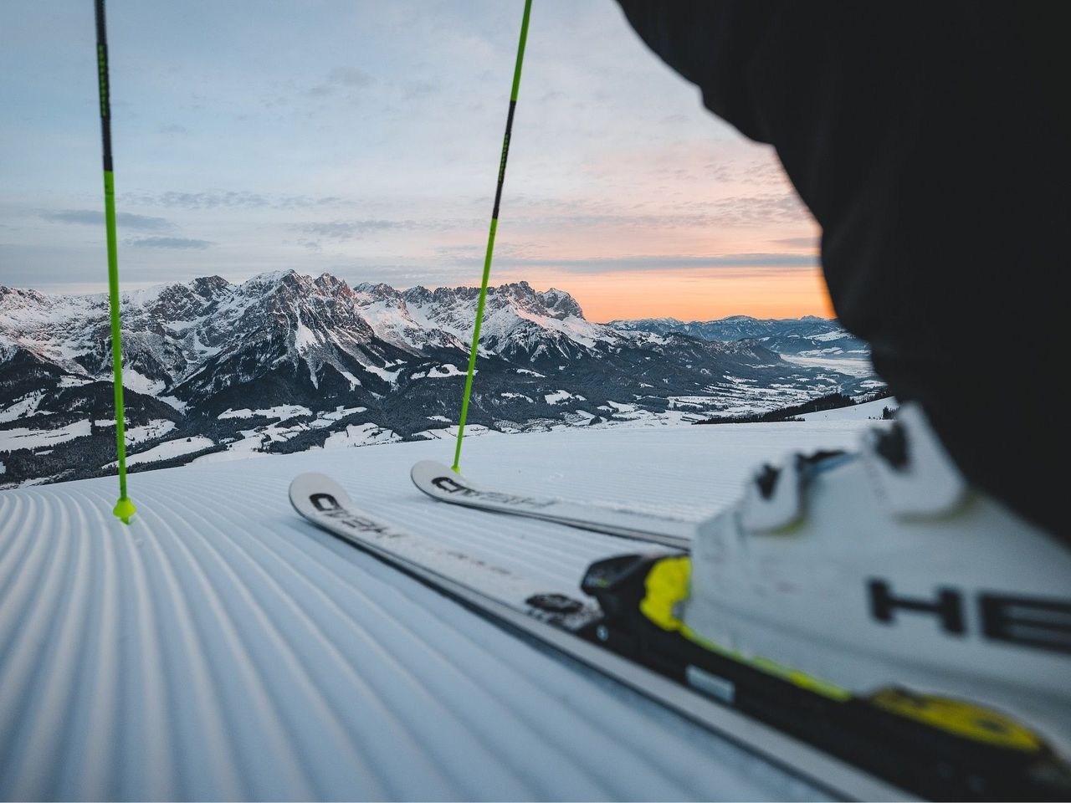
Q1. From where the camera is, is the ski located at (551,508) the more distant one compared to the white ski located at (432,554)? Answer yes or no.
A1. Yes.

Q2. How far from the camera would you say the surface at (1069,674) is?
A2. 57.0 cm.

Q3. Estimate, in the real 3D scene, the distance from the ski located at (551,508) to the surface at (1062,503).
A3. 71.1 cm.

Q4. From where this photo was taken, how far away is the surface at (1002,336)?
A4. 56.3 cm.

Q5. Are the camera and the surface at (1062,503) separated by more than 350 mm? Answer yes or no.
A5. Yes.

